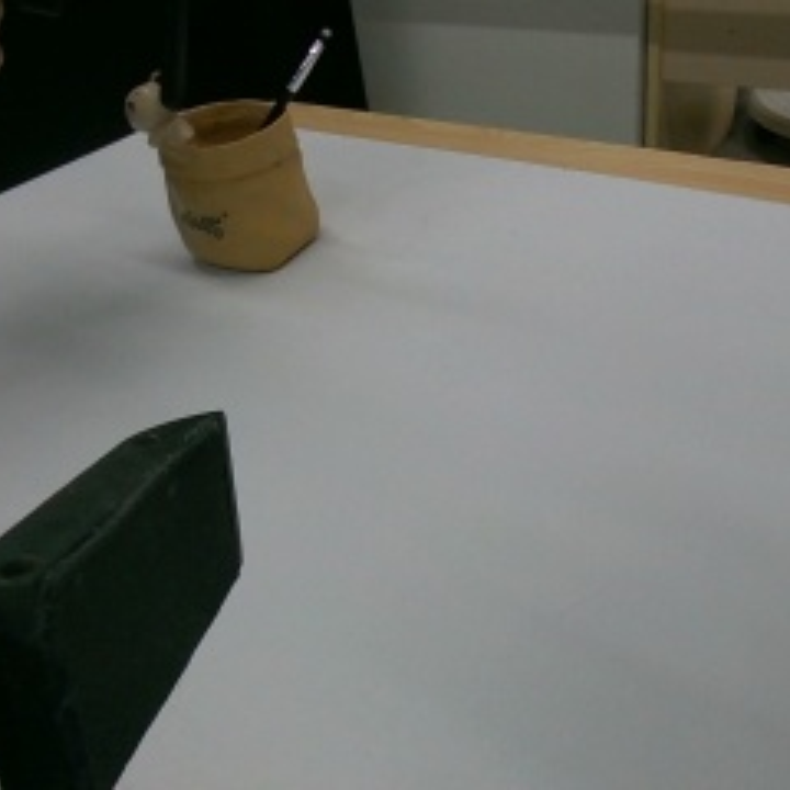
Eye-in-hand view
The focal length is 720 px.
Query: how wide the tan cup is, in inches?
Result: 2.9 inches
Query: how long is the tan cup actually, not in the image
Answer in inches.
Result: 4.1 inches
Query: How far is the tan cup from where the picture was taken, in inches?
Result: 15.4 inches
